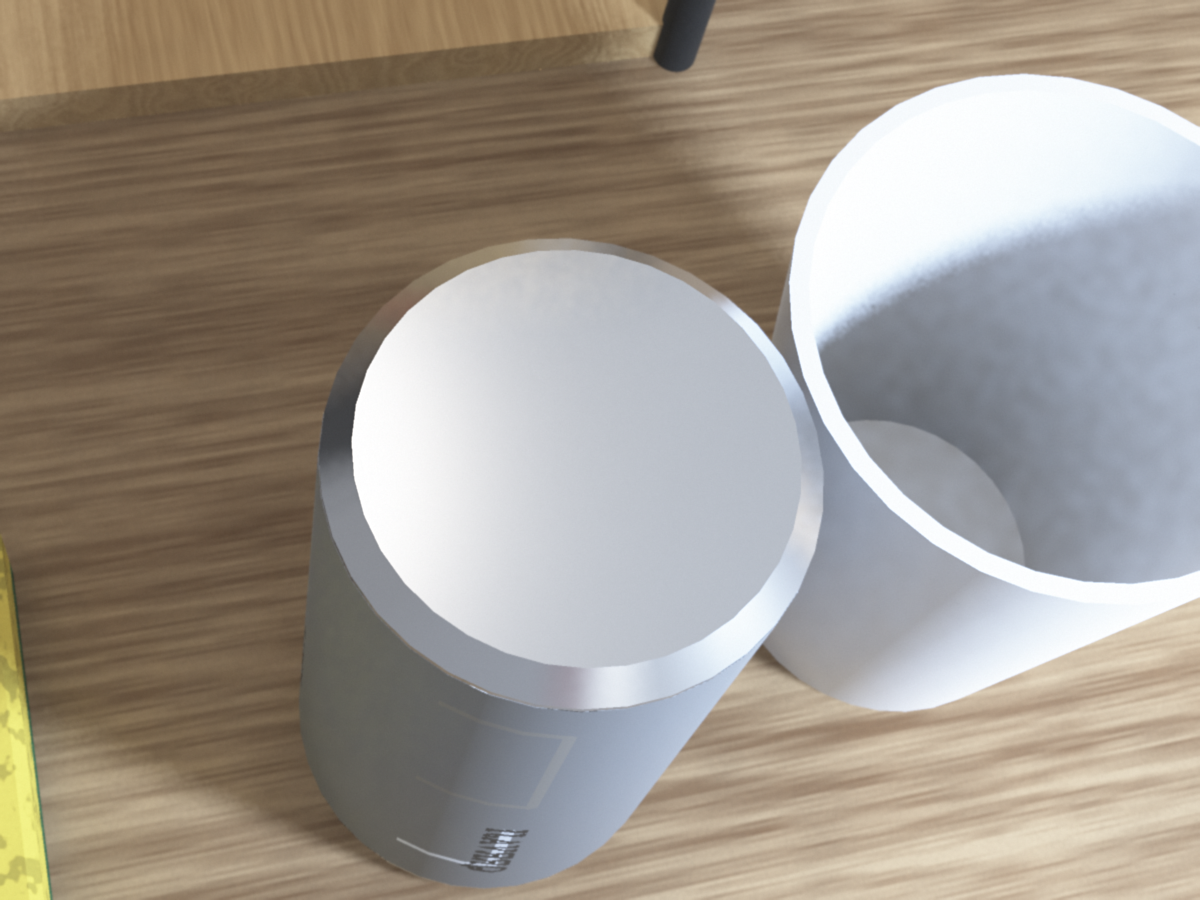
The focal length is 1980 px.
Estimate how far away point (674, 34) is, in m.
0.41
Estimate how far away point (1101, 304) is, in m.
0.35
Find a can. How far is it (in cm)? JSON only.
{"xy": [541, 551], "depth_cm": 24.6}
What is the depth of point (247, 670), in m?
0.36
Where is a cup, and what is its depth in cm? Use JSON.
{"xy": [995, 386], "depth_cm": 37.7}
